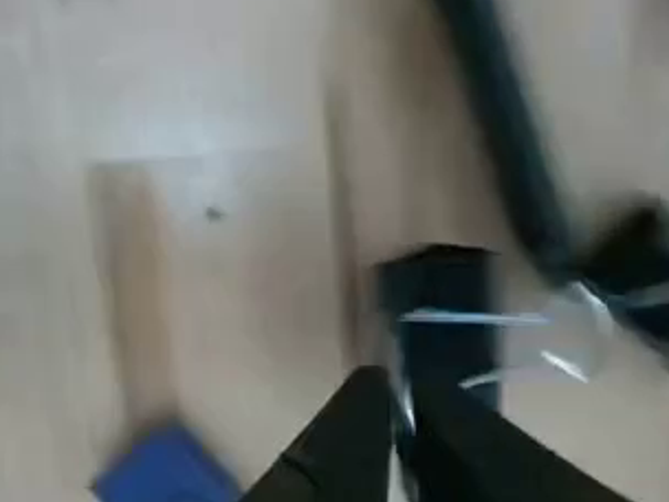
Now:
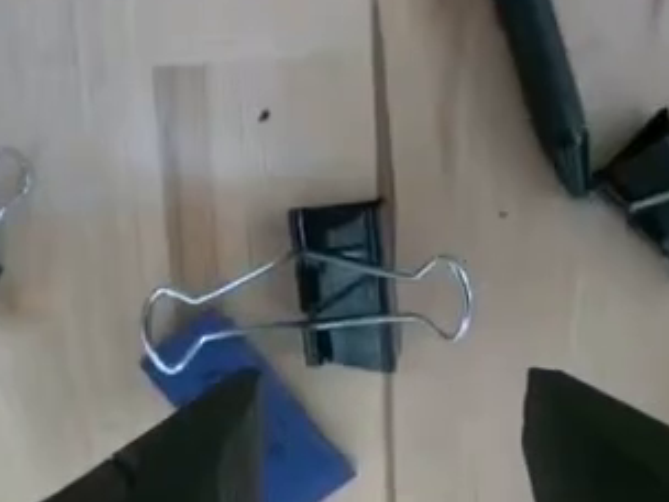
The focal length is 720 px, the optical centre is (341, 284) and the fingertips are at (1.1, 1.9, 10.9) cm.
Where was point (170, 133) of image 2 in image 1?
[111, 233]
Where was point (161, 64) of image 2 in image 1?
[98, 161]
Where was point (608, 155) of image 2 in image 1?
[590, 249]
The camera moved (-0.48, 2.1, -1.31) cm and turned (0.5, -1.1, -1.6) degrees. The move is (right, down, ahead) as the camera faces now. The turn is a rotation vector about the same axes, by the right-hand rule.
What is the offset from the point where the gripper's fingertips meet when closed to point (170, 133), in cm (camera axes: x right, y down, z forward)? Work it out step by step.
Same point in image 1: (111, 233)
Lens distortion: small
With the camera's turn undone = (111, 233) rotated by (-0.5, 1.1, 1.6) degrees = (128, 233)
Disparity in y = 233 - 133 = 100 px
Pixels from centre = 233 - 284 = -51 px
Depth = (focal length * move down - pixels from centre * move ahead) / disparity = (720 * 2.1 - (-51) * (-1.31)) / 100 = (1512 - 66.81) / 100 = 1445.19 / 100 = 14.5 cm
Right of the camera = (x - centre x) * depth / focal length = (170 - 341) * 14.5 / 720 = -3.4 cm
Down from the camera = (y - centre y) * depth / focal length = (133 - 284) * 14.5 / 720 = -3.0 cm
From the fingertips = (right, down, depth) - fingertips = (-3.4, -3.0, 14.5) - (1.1, 1.9, 10.9) = (-4.5, -4.9, 3.6) cm
Between the fingers? no
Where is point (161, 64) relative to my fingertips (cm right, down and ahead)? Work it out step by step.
Same point in image 1: (98, 161)
Lens distortion: small
With the camera's turn undone = (98, 161) rotated by (-0.5, 1.1, 1.6) degrees = (117, 162)
Disparity in y = 162 - 64 = 98 px
Pixels from centre = 162 - 284 = -122 px
Depth = (focal length * move down - pixels from centre * move ahead) / disparity = (720 * 2.1 - (-122) * (-1.31)) / 98 = (1512 - 159.82) / 98 = 1352.18 / 98 = 13.8 cm
Right of the camera = (x - centre x) * depth / focal length = (161 - 341) * 13.8 / 720 = -3.5 cm
Down from the camera = (y - centre y) * depth / focal length = (64 - 284) * 13.8 / 720 = -4.2 cm
From the fingertips = (right, down, depth) - fingertips = (-3.5, -4.2, 13.8) - (1.1, 1.9, 10.9) = (-4.6, -6.1, 2.9) cm
Between the fingers? no
